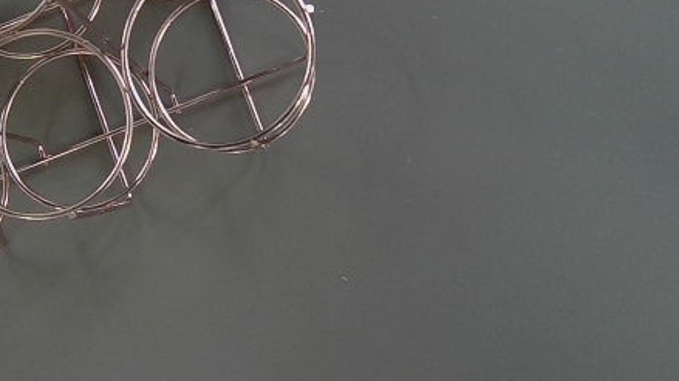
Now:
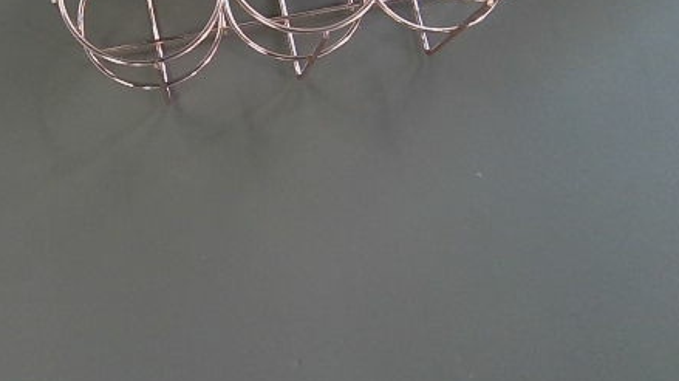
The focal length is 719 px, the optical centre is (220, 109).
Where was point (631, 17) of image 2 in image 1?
[500, 62]
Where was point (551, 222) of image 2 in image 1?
[432, 319]
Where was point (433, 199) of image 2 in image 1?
[296, 312]
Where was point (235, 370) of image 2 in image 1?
out of view
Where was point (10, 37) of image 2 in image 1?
out of view
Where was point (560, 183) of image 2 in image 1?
[438, 272]
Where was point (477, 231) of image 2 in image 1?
[349, 342]
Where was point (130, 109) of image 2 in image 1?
out of view
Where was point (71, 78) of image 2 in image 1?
out of view
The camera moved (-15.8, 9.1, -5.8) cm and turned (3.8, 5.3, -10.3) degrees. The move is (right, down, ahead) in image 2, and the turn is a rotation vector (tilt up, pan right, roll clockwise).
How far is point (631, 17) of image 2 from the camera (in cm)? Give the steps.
In image 1: (500, 62)
Lens distortion: small
With the camera's turn undone = (500, 62) rotated by (-3.8, -5.3, 10.3) degrees = (426, 154)
Parallax in x = 426 - 631 = -205 px
Pixels from centre = 426 - 220 = 206 px
Depth = (focal length * move right - pixels from centre * move ahead) / parallax = (719 * (-15.8) - 206 * (-5.8)) / (-205) = (-11360.2 - (-1194.8)) / (-205) = -10165.4 / (-205) = 49.6 cm
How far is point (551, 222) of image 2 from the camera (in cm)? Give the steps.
In image 1: (432, 319)
Lens distortion: small
With the camera's turn undone = (432, 319) rotated by (-3.8, -5.3, 10.3) degrees = (321, 396)
Parallax in x = 321 - 551 = -230 px
Pixels from centre = 321 - 220 = 101 px
Depth = (focal length * move right - pixels from centre * move ahead) / parallax = (719 * (-15.8) - 101 * (-5.8)) / (-230) = (-11360.2 - (-585.8)) / (-230) = -10774.4 / (-230) = 46.8 cm
